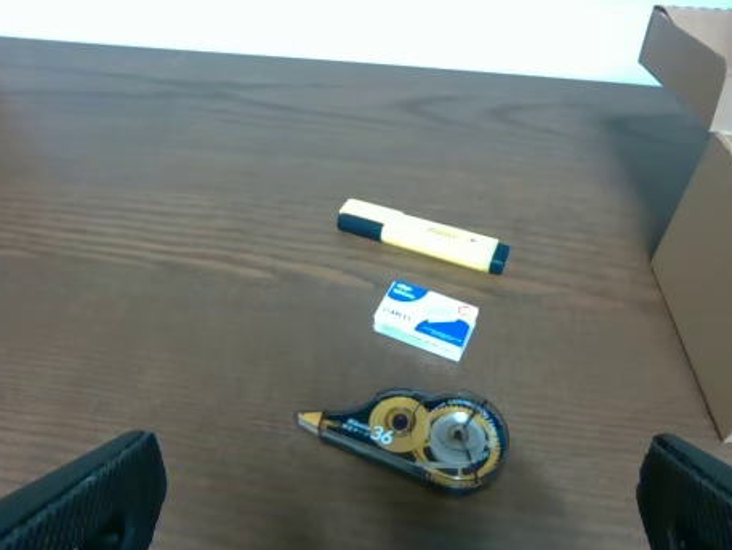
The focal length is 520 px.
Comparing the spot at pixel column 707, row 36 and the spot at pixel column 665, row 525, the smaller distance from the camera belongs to the spot at pixel column 665, row 525.
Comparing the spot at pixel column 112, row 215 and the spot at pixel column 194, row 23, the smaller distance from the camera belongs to the spot at pixel column 112, row 215.
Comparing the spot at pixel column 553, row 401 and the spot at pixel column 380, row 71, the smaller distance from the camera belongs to the spot at pixel column 553, row 401.
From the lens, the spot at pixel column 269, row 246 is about 0.354 m away.
